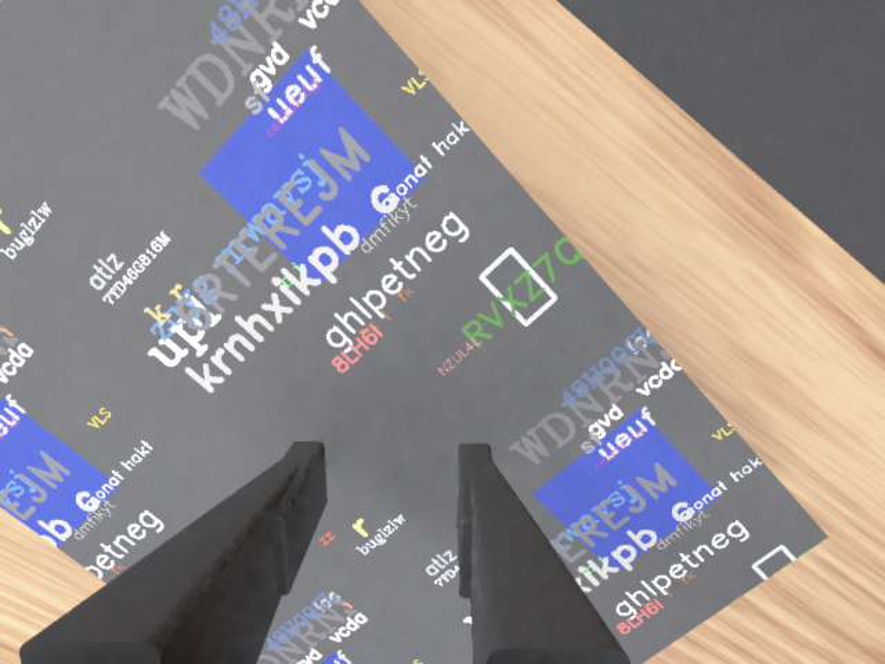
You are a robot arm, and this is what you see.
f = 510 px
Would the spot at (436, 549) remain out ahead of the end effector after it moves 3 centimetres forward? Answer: No
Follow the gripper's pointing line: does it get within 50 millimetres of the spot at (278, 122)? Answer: No
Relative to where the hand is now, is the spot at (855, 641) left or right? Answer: Relative to the end effector, the spot at (855, 641) falls on the right.
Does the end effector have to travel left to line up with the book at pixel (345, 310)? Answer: Yes
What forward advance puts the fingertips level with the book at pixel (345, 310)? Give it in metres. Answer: The forward offset of the book at pixel (345, 310) from the gripper's fingertips along the gripper's pointing direction is 0.010 metres.
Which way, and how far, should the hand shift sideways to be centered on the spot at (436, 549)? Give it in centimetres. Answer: The arm's lateral step to align the jaws with the spot at (436, 549) is 1.1 centimetres right.
